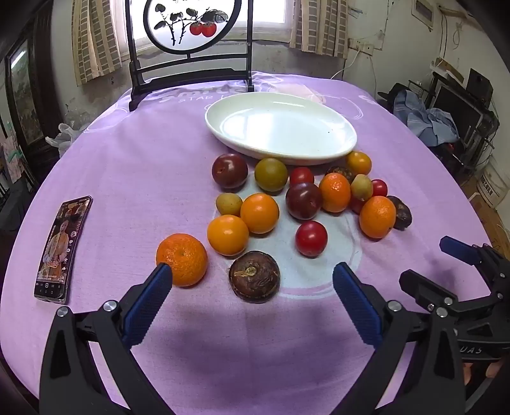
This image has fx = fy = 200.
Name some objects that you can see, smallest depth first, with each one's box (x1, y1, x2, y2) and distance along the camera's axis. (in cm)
1. brown water chestnut: [229, 251, 280, 303]; 14.3 cm
2. yellow cherry tomato: [207, 215, 249, 256]; 16.1 cm
3. red cherry tomato: [295, 221, 328, 257]; 16.4 cm
4. yellow cherry tomato: [240, 193, 279, 234]; 17.3 cm
5. small green-yellow fruit: [351, 174, 373, 201]; 17.9 cm
6. brown water chestnut: [387, 196, 412, 230]; 18.4 cm
7. small green-yellow fruit: [216, 193, 243, 216]; 19.2 cm
8. red cherry tomato: [349, 197, 366, 215]; 20.2 cm
9. red cherry tomato: [372, 179, 388, 197]; 20.9 cm
10. red cherry tomato: [289, 167, 314, 186]; 21.7 cm
11. brown water chestnut: [325, 166, 355, 184]; 22.8 cm
12. white oval plate: [205, 92, 357, 165]; 32.1 cm

